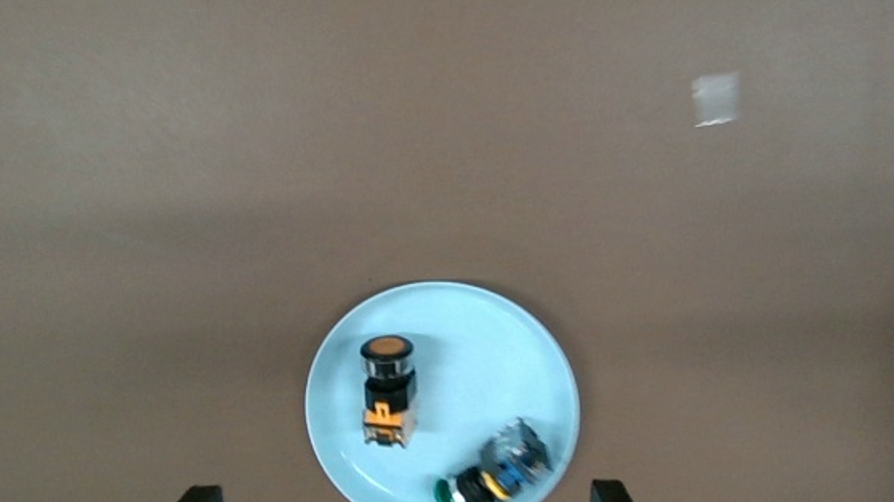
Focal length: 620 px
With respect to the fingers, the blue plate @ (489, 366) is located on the right.
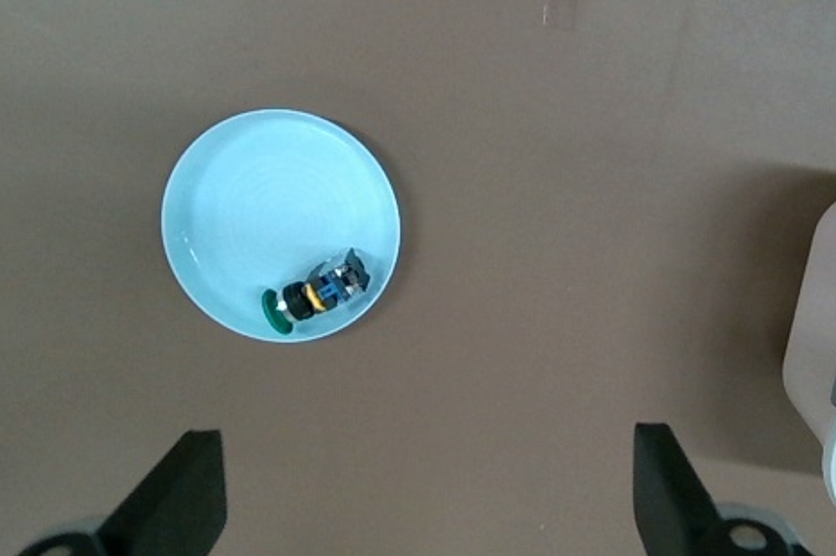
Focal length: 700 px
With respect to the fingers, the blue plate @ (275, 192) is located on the left.
